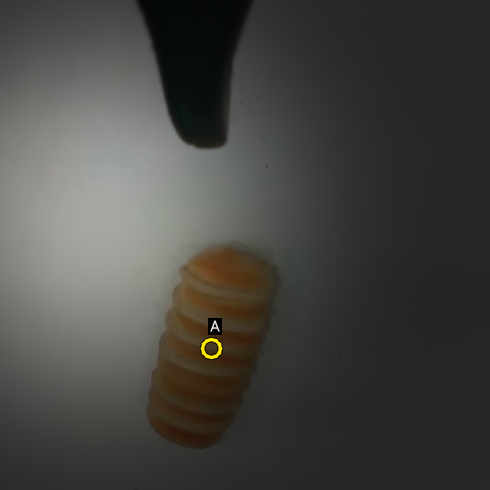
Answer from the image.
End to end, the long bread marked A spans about 14.2 cm.
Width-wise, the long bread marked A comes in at 6.5 cm.
